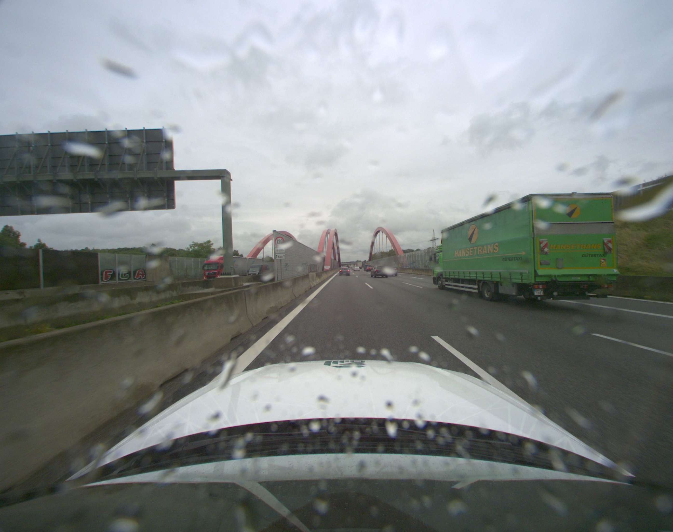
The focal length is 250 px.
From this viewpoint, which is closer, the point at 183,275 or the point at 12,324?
the point at 12,324

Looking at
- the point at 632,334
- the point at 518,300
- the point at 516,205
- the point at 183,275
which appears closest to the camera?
the point at 632,334

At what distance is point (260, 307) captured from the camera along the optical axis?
753 cm

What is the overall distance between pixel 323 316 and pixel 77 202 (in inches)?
724

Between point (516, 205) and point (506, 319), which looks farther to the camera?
point (516, 205)

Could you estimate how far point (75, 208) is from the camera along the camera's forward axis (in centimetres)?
1568

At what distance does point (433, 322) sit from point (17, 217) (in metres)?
24.8

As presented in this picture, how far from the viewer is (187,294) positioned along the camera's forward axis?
11482 millimetres

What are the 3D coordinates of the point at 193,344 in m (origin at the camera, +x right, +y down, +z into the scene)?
(-2.44, 1.30, 4.16)

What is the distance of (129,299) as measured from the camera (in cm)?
950

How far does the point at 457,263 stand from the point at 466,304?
4.39m

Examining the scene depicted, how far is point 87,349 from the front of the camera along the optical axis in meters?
2.47

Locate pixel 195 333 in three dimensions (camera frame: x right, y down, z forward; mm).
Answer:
(-2465, 1150, 4248)

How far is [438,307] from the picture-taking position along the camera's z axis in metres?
8.91

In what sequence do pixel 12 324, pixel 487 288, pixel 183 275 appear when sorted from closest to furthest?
1. pixel 12 324
2. pixel 487 288
3. pixel 183 275

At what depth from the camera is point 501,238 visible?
9658mm

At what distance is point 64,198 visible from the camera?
614 inches

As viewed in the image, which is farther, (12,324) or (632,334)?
(12,324)

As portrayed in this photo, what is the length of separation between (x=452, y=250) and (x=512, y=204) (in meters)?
5.37

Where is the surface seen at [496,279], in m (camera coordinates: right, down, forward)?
(6.15, 0.60, 9.94)

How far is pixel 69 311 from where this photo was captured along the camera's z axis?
24.2 ft

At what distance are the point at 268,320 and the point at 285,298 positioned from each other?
339 cm

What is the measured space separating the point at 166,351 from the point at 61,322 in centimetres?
644
